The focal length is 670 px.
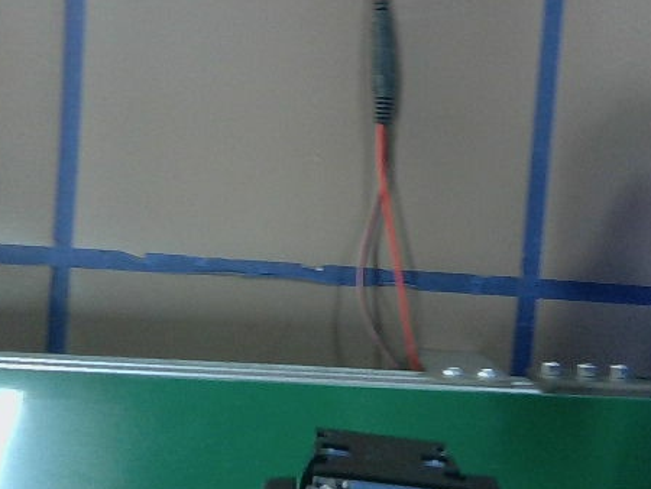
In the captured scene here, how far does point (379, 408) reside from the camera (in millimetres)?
271

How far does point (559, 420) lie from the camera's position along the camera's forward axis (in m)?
0.271

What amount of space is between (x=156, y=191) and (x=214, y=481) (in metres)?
0.146

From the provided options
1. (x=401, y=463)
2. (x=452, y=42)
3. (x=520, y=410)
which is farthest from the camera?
(x=452, y=42)

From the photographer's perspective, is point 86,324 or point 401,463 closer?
point 401,463

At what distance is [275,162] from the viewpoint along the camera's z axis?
0.338 m

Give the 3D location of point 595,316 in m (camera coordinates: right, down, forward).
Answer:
(0.138, 0.037, 0.339)

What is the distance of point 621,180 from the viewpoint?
1.109ft

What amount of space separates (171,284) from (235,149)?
0.247 feet

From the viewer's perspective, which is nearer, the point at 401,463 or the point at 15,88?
the point at 401,463

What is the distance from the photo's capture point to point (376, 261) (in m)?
0.339

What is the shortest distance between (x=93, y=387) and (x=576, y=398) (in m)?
0.198

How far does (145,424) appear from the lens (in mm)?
272

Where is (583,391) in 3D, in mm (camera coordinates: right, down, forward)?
(106, 60, 271)

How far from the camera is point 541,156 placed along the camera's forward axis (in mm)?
338

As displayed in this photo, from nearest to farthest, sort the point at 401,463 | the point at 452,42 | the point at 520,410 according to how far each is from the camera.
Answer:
the point at 401,463
the point at 520,410
the point at 452,42

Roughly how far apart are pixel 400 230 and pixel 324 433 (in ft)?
0.601

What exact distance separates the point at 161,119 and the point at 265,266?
0.090 meters

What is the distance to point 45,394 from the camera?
0.272m

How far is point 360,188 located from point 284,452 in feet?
0.446

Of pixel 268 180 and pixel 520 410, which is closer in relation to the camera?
pixel 520 410

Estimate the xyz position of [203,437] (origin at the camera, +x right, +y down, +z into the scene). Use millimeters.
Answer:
(-50, 79, 272)

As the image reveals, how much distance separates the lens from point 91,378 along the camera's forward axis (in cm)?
27.2
